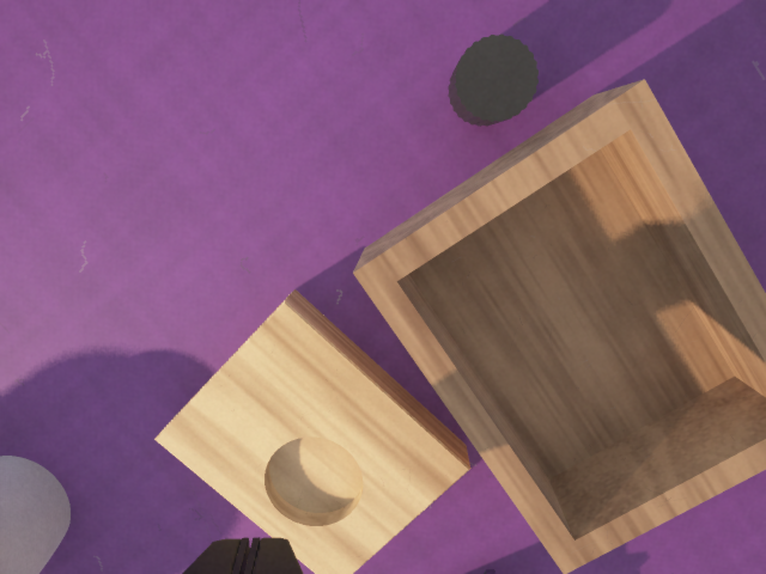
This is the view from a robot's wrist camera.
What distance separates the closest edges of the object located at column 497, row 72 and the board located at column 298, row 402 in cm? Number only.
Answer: 6.7
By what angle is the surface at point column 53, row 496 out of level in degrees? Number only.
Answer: 82
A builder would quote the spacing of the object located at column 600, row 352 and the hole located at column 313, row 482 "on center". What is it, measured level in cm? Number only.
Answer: 8.7
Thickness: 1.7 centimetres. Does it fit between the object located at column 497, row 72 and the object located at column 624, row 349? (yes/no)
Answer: no
